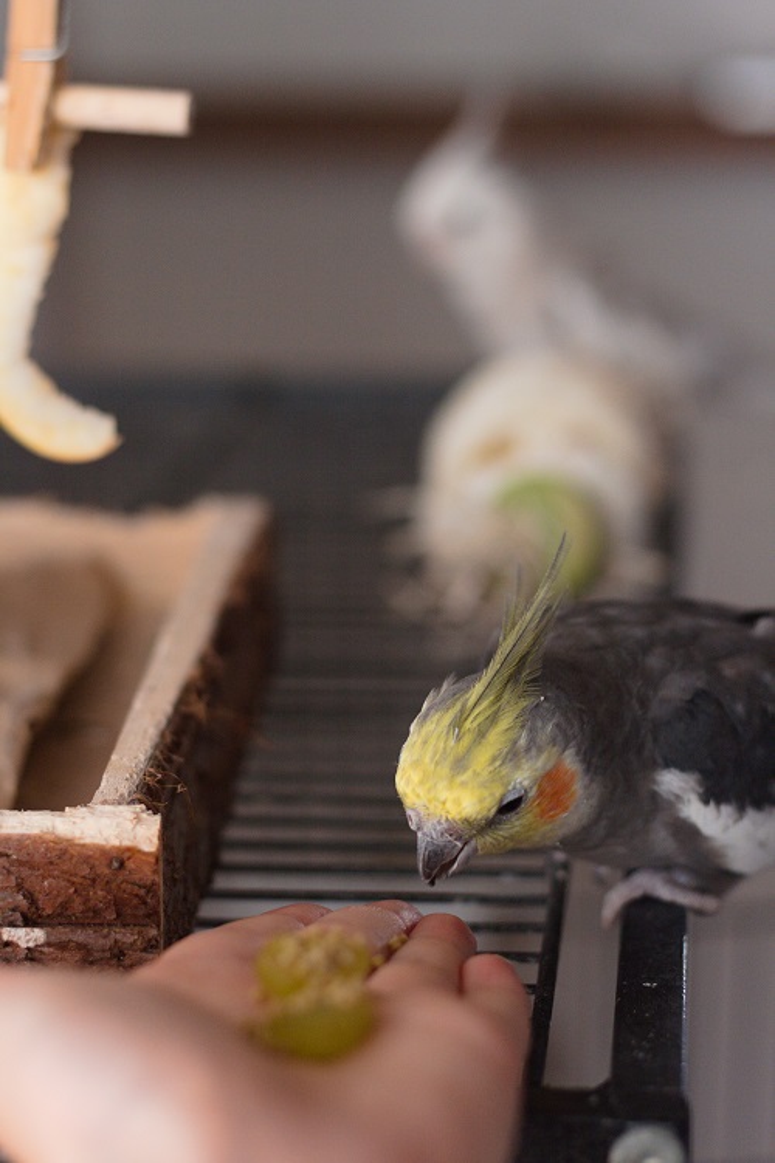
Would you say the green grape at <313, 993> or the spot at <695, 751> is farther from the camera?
the spot at <695, 751>
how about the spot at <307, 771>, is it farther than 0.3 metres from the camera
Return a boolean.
true
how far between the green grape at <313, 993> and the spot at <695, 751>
0.125 metres
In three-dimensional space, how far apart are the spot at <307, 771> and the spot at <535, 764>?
0.144 metres
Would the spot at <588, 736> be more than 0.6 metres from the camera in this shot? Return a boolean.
false
